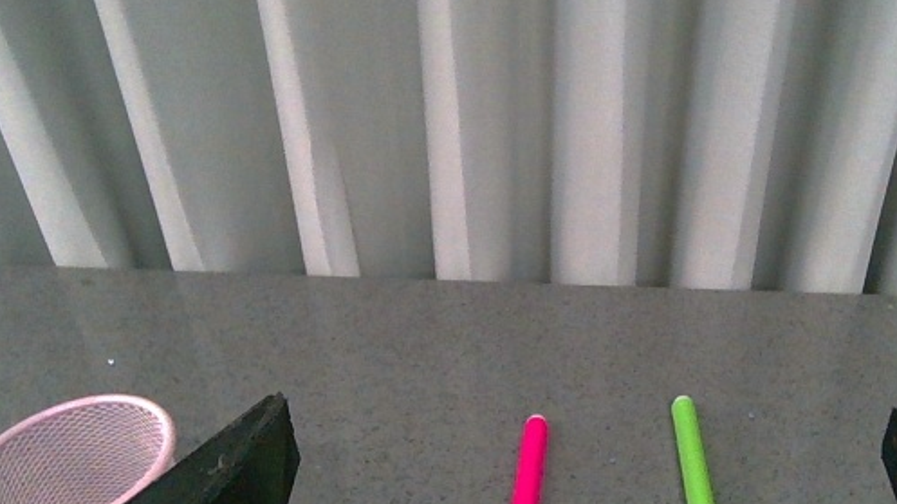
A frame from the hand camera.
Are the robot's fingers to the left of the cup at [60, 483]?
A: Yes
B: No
B: No
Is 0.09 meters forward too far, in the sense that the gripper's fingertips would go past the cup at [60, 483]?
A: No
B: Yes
A: No
